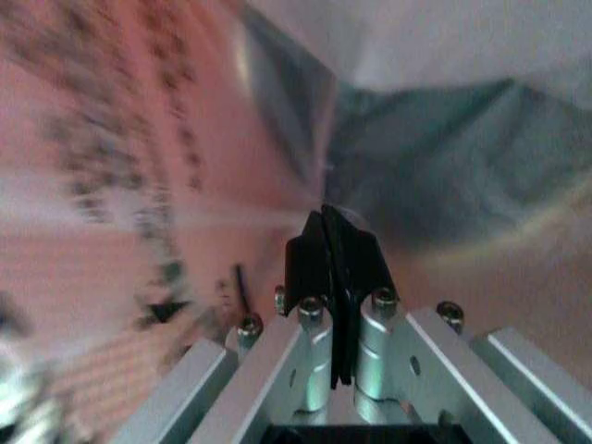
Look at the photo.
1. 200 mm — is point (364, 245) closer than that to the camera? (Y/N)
Y
